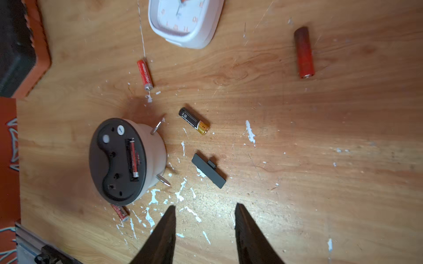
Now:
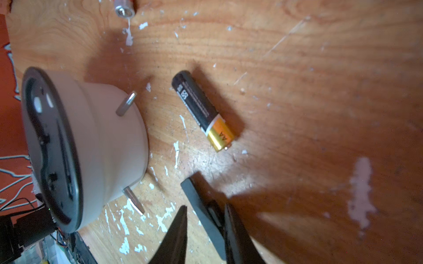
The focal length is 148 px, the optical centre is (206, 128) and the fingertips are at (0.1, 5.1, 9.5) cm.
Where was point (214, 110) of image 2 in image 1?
[198, 119]
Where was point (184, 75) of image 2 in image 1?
[183, 108]
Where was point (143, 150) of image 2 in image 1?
[164, 153]
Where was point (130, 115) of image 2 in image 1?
[156, 135]
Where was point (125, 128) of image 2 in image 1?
[155, 141]
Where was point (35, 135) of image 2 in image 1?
[104, 155]
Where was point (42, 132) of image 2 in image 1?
[108, 153]
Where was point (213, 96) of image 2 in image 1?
[196, 115]
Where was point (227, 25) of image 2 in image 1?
[197, 89]
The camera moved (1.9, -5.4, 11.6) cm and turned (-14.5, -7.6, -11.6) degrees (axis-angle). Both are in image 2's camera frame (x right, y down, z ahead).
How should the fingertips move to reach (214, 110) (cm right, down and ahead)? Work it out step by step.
Match in image 1: (198, 119)
Lens distortion: small
Without the rotation = (198, 119) rotated by (14.5, 7.6, 11.6) degrees = (224, 81)
Shift in y = 81 - 110 = -29 px
Pixels from centre = 81 - 128 = -47 px
Depth = (focal length * move down - pixels from centre * move ahead) / shift = (148 * (-5.4) - (-47) * 11.6) / (-29) = (-799.2 - (-545.2)) / (-29) = -254 / (-29) = 8.8 cm
Right of the camera = (x - centre x) * depth / focal length = (214 - 206) * 8.8 / 148 = 0.5 cm
Down from the camera = (y - centre y) * depth / focal length = (110 - 128) * 8.8 / 148 = -1.1 cm
Offset = (right, down, depth) - fingertips = (0.5, -1.1, 8.8) - (0.1, 5.1, 9.5) = (0.4, -6.2, -0.7) cm
Is that point where the fingertips would close? no
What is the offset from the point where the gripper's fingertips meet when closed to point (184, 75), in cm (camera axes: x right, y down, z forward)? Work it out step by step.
Match in image 1: (183, 108)
Lens distortion: small
Without the rotation = (183, 108) rotated by (14.5, 7.6, 11.6) degrees = (211, 66)
Shift in x = 211 - 184 = 27 px
Pixels from centre = 211 - 206 = 5 px
Depth = (focal length * move right - pixels from centre * move ahead) / shift = (148 * 1.9 - 5 * 11.6) / 27 = (281.2 - 58) / 27 = 223.2 / 27 = 8.3 cm
Right of the camera: about -1.3 cm
Down from the camera: about -2.8 cm
Offset = (right, down, depth) - fingertips = (-1.3, -2.8, 8.3) - (0.1, 5.1, 9.5) = (-1.4, -7.9, -1.2) cm
Is that point where the fingertips would close? no
